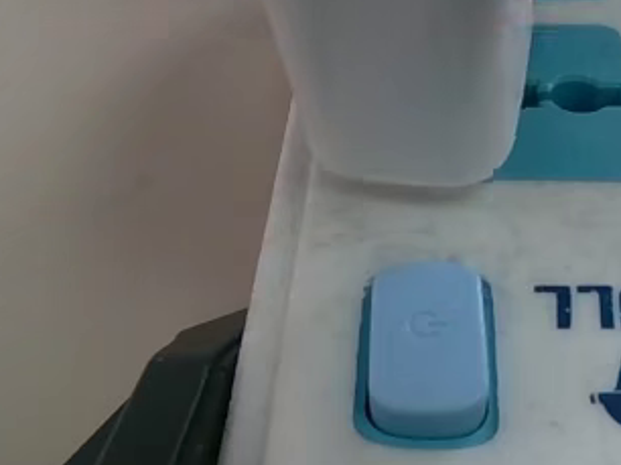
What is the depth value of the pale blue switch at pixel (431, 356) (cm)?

Depth: 7.7 cm.

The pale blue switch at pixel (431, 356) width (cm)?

My estimate is 1.1 cm.

